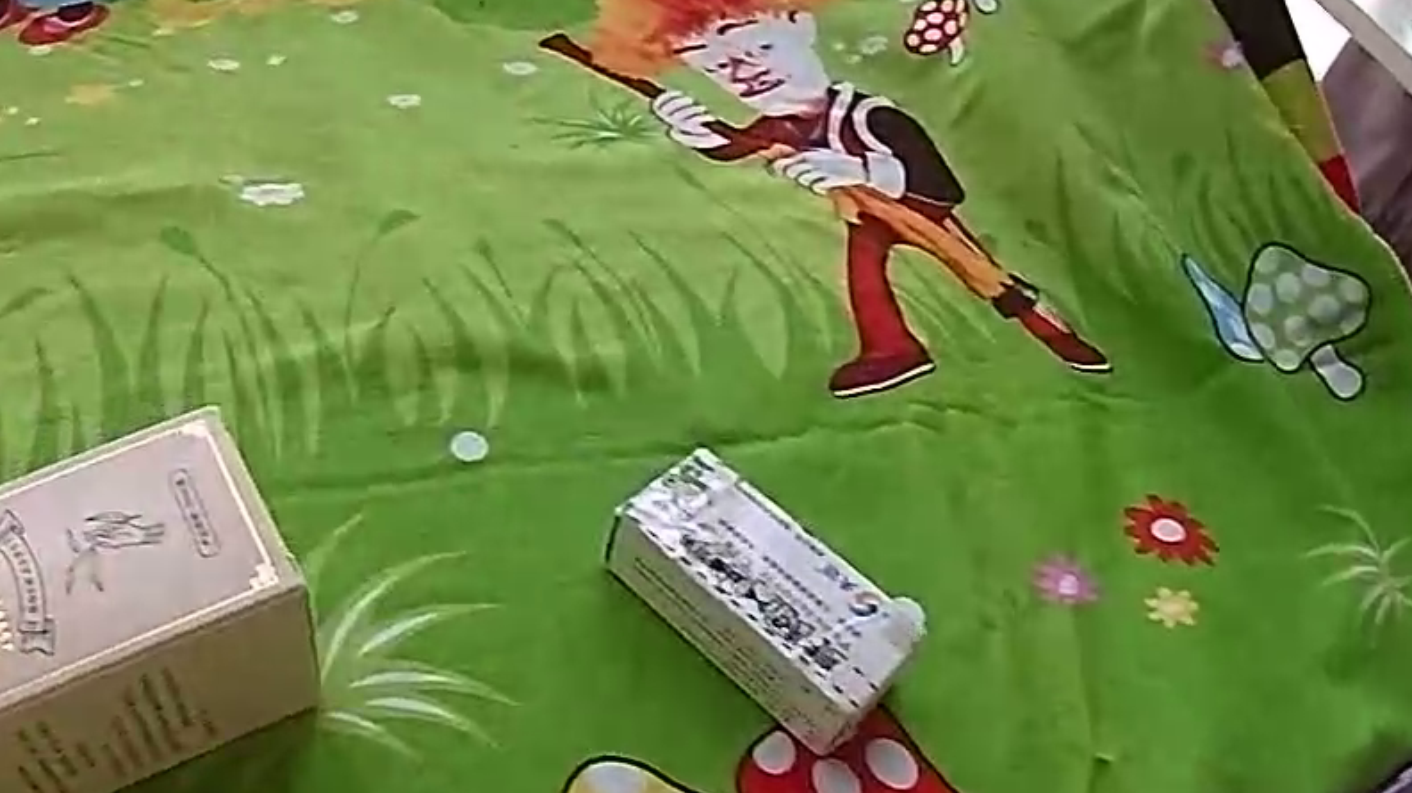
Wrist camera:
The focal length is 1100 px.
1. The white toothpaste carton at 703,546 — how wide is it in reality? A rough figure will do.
38 mm
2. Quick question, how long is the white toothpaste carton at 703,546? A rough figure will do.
74 mm
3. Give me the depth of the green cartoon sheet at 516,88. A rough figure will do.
402 mm
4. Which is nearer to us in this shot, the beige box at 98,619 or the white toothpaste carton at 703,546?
the beige box
